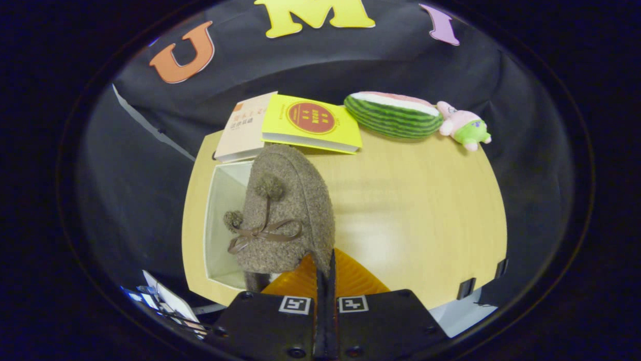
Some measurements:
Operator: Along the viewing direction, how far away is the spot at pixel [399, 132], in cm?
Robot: 41.7
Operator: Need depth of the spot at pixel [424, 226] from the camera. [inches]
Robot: 13.7
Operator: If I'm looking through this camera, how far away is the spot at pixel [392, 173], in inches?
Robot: 16.9
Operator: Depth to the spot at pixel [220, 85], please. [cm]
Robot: 47.5
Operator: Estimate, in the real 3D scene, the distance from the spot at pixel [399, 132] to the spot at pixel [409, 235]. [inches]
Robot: 12.2
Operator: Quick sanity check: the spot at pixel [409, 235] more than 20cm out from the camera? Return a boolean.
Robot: true
